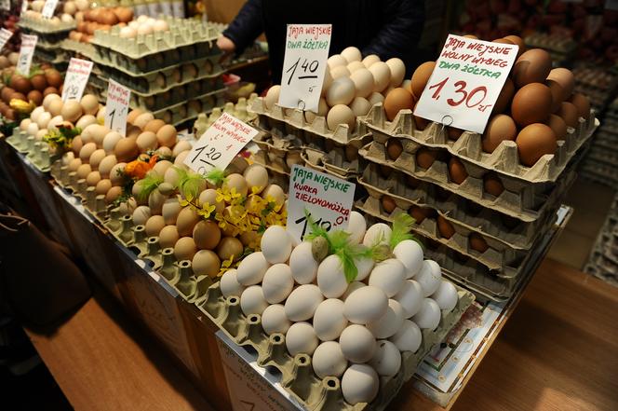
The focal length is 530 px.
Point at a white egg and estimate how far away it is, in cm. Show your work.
Pixel: (329, 320)
Edge pixels: (326, 340), (333, 298)
Size in the image = √((333 - 326)² + (340 - 298)²) = 43 px
True size ≈ 5.0 cm
Distance from the camera = focal length × true size / size in the image = 530 × 5.0 / 43 = 61.6 cm
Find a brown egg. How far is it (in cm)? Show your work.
Pixel: (535, 143)
Edge pixels: (519, 160), (549, 128)
Size in the image = √((549 - 519)² + (160 - 128)²) = 44 px
True size ≈ 5.5 cm
Distance from the camera = focal length × true size / size in the image = 530 × 5.5 / 44 = 66.2 cm
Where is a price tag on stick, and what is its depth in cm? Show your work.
Pixel: (466, 83)
Edge pixels: (436, 120), (498, 43)
Size in the image = √((498 - 436)² + (120 - 43)²) = 99 px
True size ≈ 13.1 cm
Distance from the camera = focal length × true size / size in the image = 530 × 13.1 / 99 = 70.1 cm
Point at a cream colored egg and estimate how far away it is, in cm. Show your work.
Pixel: (365, 305)
Edge pixels: (343, 314), (386, 296)
Size in the image = √((386 - 343)² + (314 - 296)²) = 47 px
True size ≈ 5.3 cm
Distance from the camera = focal length × true size / size in the image = 530 × 5.3 / 47 = 59.8 cm
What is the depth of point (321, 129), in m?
0.852
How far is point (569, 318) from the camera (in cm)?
97.2
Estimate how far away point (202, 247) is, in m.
0.776
